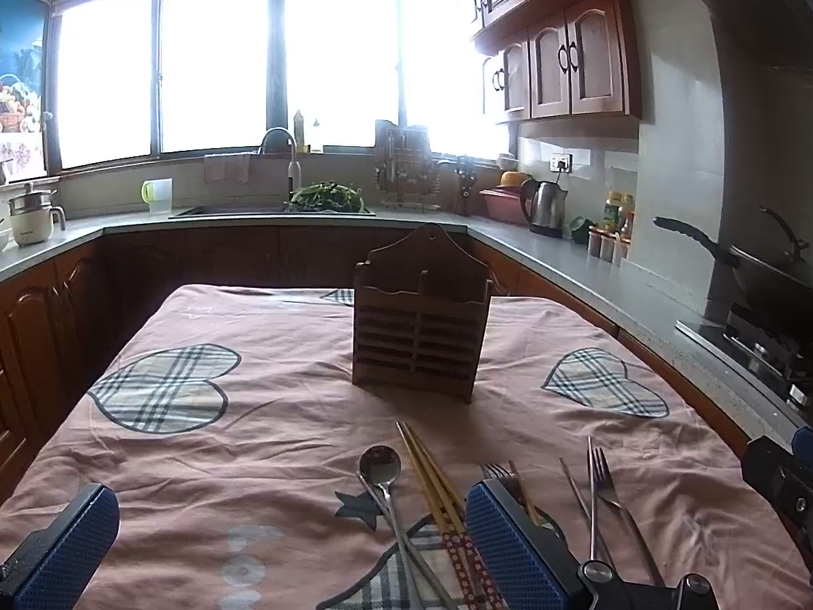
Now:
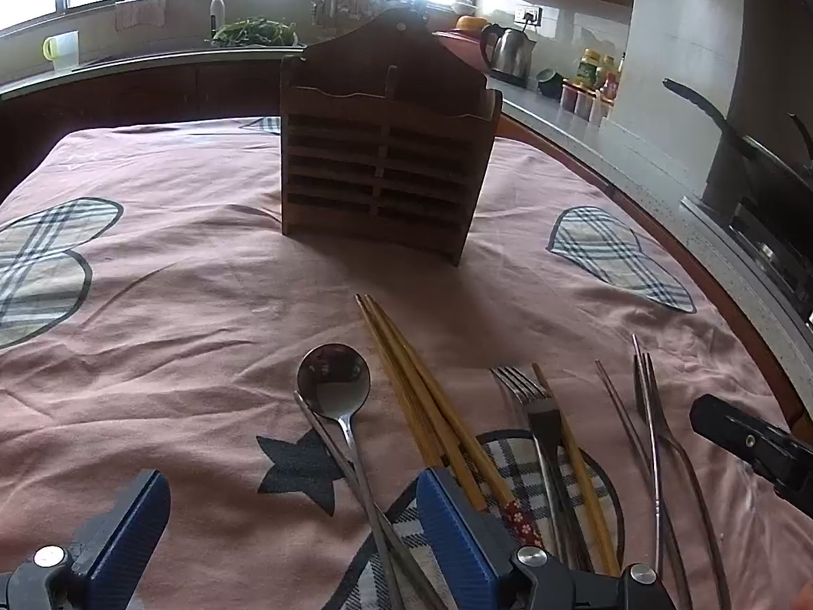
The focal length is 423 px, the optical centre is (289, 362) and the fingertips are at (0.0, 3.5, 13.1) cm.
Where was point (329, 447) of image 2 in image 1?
[375, 499]
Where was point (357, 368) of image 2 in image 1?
[394, 459]
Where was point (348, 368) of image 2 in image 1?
[389, 456]
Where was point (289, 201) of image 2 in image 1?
[357, 362]
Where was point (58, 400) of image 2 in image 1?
[213, 466]
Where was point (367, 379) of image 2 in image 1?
[399, 467]
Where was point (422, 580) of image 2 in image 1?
[425, 566]
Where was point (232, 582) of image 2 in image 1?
[317, 560]
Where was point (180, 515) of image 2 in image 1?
[290, 526]
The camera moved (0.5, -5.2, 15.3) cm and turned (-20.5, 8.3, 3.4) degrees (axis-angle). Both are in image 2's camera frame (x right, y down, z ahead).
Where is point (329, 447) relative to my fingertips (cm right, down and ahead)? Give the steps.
In image 1: (375, 499)
Lens distortion: too large to triangulate
Estimated depth ≈ 18.7 cm
Right of the camera = (x − centre x) × depth ÷ focal length = (329 − 289) × 18.7 ÷ 423 = 1.8 cm
Down from the camera = (y − centre y) × depth ÷ focal length = (447 − 362) × 18.7 ÷ 423 = 3.8 cm
From the fingertips = (right, down, depth) − fingertips = (1.8, 3.8, 18.7) − (0.0, 3.5, 13.1) = (1.8, 0.3, 5.6) cm
Is that point where the fingertips would close? no
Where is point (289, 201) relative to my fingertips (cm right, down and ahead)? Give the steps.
In image 1: (357, 362)
Lens distortion: small
Corrected for the turn = (357, 362) rotated by (20.5, -8.3, -3.4) degrees = (292, 202)
Parallax in x = 292 − 289 = 3 px, too small to triangulate
Estimated depth ≈ 29.9 cm
Right of the camera ≈ 0.0 cm
Down from the camera ≈ -12.0 cm
From the fingertips = (right, down, depth) − fingertips = (0.0, -12.0, 29.9) − (0.0, 3.5, 13.1) = (0.0, -15.5, 16.8) cm
Is that point where the fingertips would close? no
